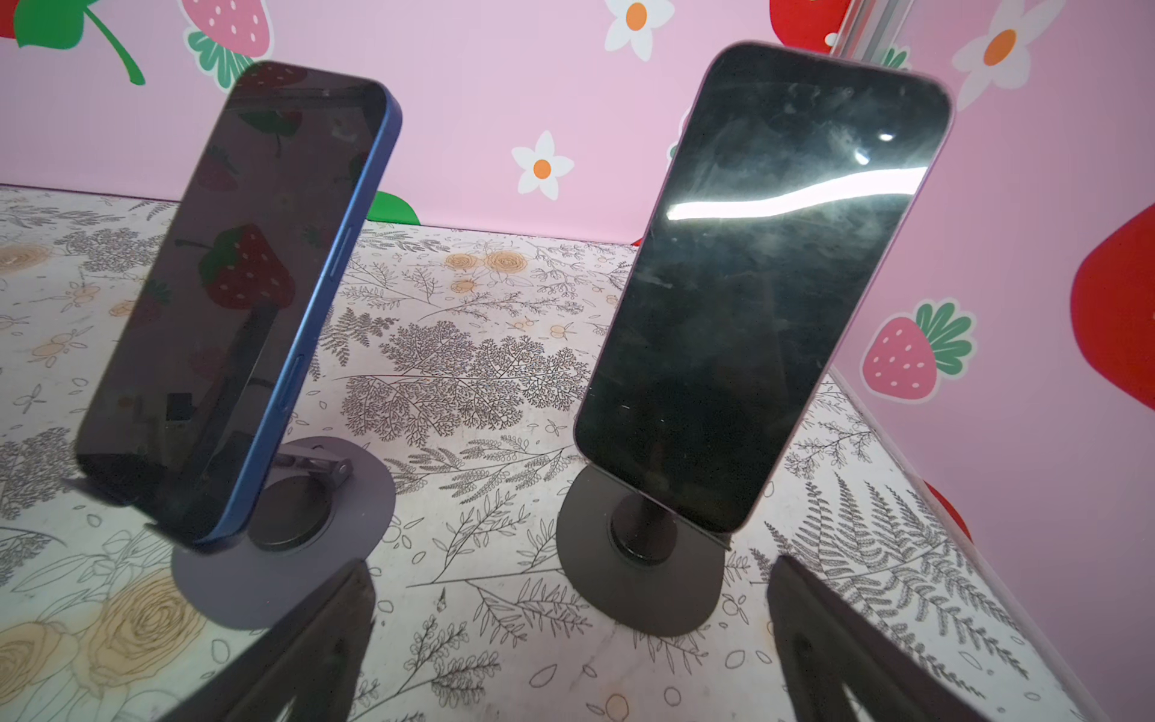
Operator: Would the phone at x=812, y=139 be left of centre in a horizontally flipped copy of this image?
a: yes
b: no
Robot: a
Operator: If you guide a person facing the camera toward the phone by clock directions, with 12 straight ahead, is it closer to 3 o'clock or 9 o'clock?
a: 9 o'clock
b: 3 o'clock
Robot: a
